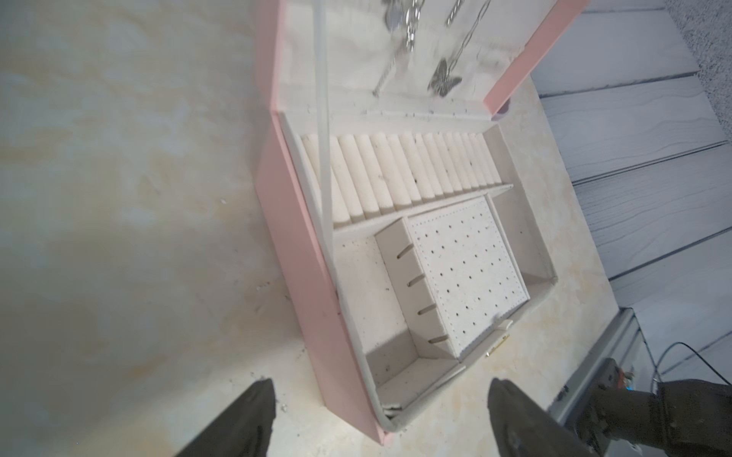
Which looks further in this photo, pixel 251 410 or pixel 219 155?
pixel 219 155

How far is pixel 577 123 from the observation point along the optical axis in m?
0.575

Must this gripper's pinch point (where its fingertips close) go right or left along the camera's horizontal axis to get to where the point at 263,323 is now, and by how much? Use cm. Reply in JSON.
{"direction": "left", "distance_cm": 7.6}

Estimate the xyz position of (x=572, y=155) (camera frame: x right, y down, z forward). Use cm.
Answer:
(45.9, -18.2, 59.1)

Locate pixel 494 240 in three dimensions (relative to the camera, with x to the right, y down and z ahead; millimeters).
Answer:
(108, 1, 228)

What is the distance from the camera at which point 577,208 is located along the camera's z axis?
0.555 meters

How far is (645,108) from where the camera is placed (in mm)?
502

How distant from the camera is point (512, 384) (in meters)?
0.090

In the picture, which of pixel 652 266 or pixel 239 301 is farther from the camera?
pixel 652 266

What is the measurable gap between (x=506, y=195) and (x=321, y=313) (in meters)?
0.222

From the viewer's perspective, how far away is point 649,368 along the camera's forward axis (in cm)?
53.0

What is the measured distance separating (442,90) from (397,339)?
7.68 inches

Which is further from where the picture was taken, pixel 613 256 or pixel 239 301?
pixel 613 256

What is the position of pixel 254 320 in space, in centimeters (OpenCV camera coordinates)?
(-8.1, 5.2, 17.4)

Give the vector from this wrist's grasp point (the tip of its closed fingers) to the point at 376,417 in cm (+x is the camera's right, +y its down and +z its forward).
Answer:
(0.1, 2.7, 2.3)

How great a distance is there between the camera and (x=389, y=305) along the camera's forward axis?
0.736ft

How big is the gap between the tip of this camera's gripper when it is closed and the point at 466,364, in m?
0.097

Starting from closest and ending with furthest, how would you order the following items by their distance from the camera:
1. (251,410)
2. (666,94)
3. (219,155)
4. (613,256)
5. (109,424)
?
(251,410)
(109,424)
(219,155)
(666,94)
(613,256)

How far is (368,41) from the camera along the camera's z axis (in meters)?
0.145

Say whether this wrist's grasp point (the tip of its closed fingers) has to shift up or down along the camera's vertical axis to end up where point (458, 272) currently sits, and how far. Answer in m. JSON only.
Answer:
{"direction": "up", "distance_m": 0.027}

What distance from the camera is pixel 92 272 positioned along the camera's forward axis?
0.139m

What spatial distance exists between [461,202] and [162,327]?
0.732ft

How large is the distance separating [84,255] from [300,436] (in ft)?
0.532

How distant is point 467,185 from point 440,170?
3.3 centimetres

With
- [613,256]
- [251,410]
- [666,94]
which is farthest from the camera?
[613,256]

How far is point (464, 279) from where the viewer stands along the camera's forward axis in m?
0.197

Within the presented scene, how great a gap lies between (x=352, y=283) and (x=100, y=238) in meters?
0.157
